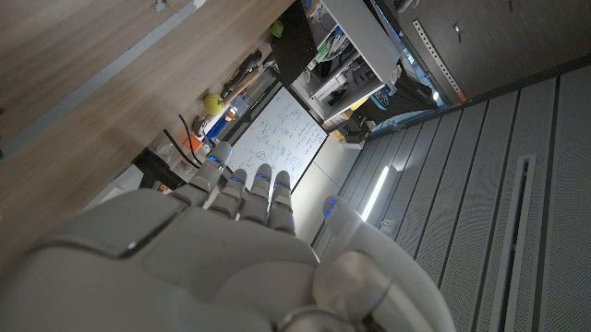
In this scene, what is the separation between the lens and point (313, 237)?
260.4 cm

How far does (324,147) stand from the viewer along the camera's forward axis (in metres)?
2.718

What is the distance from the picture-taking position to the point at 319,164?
267.3 cm

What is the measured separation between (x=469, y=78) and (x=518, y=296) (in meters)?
1.758

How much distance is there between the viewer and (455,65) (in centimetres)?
188.7

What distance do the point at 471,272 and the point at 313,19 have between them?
7.135ft

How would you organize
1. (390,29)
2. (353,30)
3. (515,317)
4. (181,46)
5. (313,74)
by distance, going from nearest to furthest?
(181,46) → (515,317) → (353,30) → (390,29) → (313,74)

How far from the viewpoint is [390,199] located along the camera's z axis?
2.015 metres

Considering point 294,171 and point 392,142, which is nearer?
point 294,171

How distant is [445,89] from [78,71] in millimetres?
2668

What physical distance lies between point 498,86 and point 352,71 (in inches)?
51.17

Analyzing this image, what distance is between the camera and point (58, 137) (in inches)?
8.53

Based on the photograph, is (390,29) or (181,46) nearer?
(181,46)

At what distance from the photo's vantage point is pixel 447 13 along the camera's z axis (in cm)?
165.0

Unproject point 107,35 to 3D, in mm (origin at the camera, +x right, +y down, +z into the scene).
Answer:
(-164, -112, 183)

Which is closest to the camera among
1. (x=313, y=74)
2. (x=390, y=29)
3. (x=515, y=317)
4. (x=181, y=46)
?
(x=181, y=46)

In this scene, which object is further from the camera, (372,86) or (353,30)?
(372,86)

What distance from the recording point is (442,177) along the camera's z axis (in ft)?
5.603

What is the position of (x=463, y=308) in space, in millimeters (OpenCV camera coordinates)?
(909, 673, 1084)

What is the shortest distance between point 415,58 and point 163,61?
2.350m

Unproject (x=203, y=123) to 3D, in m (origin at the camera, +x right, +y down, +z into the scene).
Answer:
(-0.352, -0.178, 0.819)

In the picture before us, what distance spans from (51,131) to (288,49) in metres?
0.803

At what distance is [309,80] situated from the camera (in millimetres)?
2471
